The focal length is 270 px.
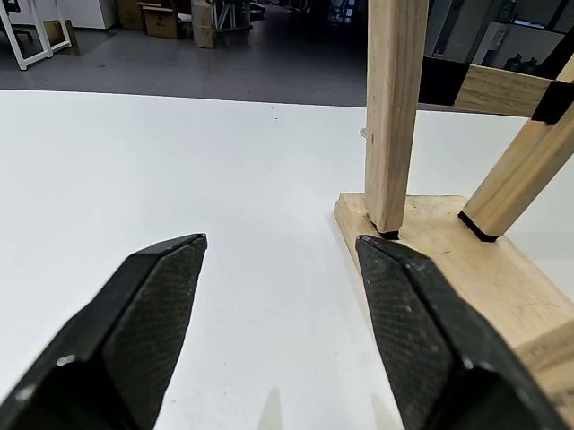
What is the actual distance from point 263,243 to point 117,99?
0.37 meters

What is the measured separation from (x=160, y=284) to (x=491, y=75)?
18.5 cm

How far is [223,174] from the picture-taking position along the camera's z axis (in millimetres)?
311

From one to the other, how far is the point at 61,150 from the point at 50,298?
0.21 m

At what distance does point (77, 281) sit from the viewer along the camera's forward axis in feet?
0.62

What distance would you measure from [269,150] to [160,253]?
313 millimetres

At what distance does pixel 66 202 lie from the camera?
24.6 cm

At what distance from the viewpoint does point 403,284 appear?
2.60 inches

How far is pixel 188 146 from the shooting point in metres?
0.35

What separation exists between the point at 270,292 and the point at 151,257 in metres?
0.14

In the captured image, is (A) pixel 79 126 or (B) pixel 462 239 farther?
(A) pixel 79 126

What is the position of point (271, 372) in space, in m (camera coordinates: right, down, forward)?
(-0.009, 0.084, 0.160)

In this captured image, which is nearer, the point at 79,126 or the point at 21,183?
the point at 21,183

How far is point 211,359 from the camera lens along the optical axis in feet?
0.53

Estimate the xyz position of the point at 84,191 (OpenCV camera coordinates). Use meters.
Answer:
(-0.193, -0.036, 0.260)

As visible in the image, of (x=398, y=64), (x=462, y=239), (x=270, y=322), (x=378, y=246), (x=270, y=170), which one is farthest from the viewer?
(x=270, y=170)

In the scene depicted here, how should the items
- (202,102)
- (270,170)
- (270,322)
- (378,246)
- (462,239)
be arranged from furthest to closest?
(202,102) > (270,170) > (462,239) > (270,322) > (378,246)

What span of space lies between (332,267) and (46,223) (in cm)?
23.9

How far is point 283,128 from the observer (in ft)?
1.39

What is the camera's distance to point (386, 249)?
0.259 ft

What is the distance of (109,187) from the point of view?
26.9cm

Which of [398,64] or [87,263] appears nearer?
[398,64]

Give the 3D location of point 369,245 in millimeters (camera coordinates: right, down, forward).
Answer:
(27, 6, 91)
